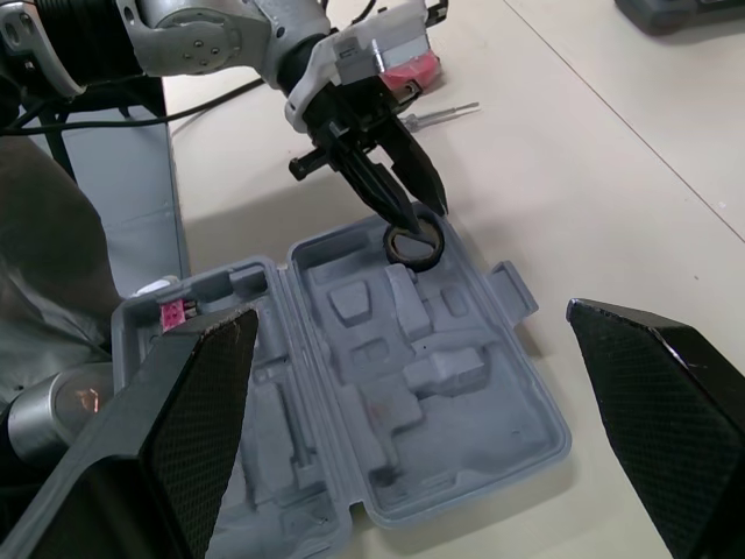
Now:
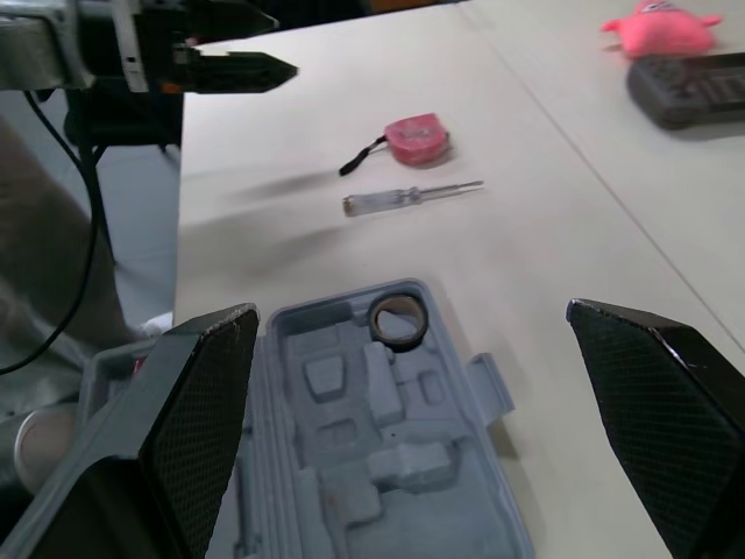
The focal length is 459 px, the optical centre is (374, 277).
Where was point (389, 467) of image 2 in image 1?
[425, 375]
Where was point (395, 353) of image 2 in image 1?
[416, 272]
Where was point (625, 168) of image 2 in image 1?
[618, 78]
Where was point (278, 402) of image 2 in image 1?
[310, 329]
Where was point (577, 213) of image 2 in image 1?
[575, 126]
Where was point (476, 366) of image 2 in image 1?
[497, 275]
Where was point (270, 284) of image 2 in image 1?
[281, 222]
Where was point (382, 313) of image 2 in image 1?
[397, 237]
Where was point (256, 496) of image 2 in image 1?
[303, 414]
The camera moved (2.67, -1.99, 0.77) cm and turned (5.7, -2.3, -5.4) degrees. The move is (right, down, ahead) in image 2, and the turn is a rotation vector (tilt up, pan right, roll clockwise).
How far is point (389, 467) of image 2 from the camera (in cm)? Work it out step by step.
In image 1: (425, 375)
Lens distortion: small
With the camera's turn undone = (425, 375) rotated by (-5.7, 2.3, 5.4) degrees = (433, 430)
Shift in x = 433 - 389 = 44 px
Pixels from centre = 433 - 374 = 59 px
Depth = (focal length * move right - pixels from centre * move ahead) / shift = (459 * 2.67 - 59 * 0.77) / 44 = (1225.53 - 45.43) / 44 = 1180.1 / 44 = 26.8 cm
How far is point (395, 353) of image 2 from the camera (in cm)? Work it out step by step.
In image 1: (416, 272)
Lens distortion: small
With the camera's turn undone = (416, 272) rotated by (-5.7, 2.3, 5.4) degrees = (433, 323)
Shift in x = 433 - 395 = 38 px
Pixels from centre = 433 - 374 = 59 px
Depth = (focal length * move right - pixels from centre * move ahead) / shift = (459 * 2.67 - 59 * 0.77) / 38 = (1225.53 - 45.43) / 38 = 1180.1 / 38 = 31.1 cm
